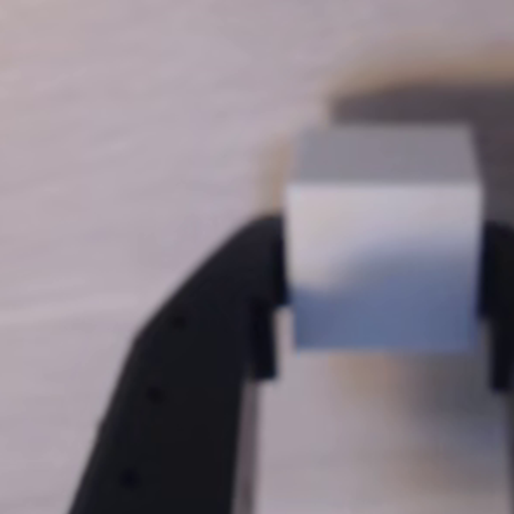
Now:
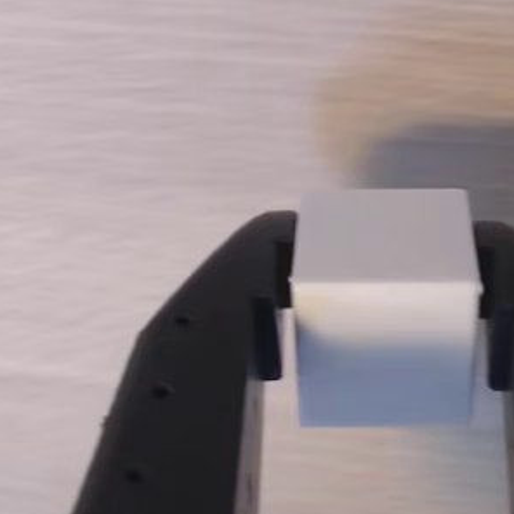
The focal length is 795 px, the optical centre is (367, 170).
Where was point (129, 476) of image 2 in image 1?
on the gripper
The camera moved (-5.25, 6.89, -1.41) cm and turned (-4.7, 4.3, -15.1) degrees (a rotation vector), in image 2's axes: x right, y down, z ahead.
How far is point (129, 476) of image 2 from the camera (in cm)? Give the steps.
Same point in image 1: it moves with the camera, so can't triangulate
Depth by eye ≈ 7.3 cm
